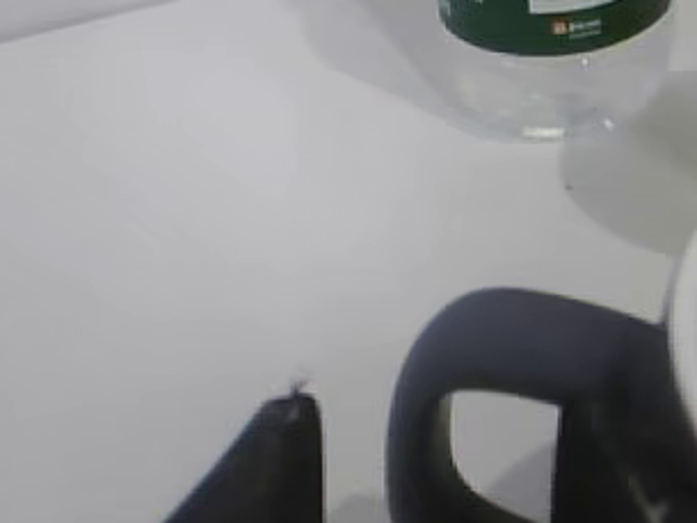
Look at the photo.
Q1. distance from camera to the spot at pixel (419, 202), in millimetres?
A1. 261 mm

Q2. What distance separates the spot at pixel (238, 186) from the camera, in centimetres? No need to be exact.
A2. 28 cm

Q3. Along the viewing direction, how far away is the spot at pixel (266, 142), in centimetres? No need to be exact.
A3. 29 cm

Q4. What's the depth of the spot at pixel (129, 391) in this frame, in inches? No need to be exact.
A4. 9 in

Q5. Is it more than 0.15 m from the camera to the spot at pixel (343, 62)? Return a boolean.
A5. true

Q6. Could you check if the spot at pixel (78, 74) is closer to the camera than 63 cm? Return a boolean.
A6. true

